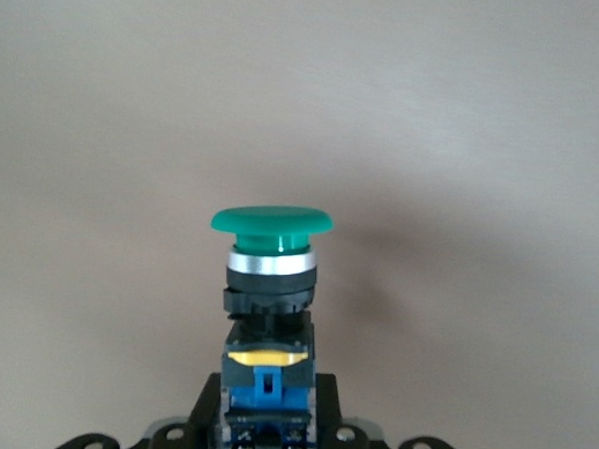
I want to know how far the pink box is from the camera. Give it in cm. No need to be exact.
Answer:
I can't tell, because I don't see any pink box.
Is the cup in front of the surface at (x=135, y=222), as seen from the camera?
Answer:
I can't see the cup here.
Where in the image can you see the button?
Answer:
(x=269, y=296)
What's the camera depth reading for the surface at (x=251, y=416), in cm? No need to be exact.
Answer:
It's 13 centimetres away.
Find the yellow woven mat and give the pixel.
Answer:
I don't see the yellow woven mat anywhere in the frame.
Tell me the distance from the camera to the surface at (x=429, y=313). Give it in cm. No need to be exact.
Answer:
Estimated at 28 centimetres.
